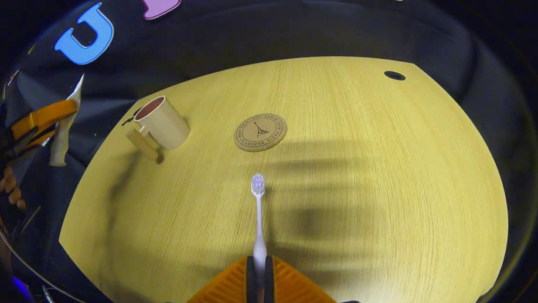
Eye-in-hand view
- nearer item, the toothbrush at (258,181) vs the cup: the toothbrush
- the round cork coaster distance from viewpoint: 30.4 cm
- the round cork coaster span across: 9.0 cm
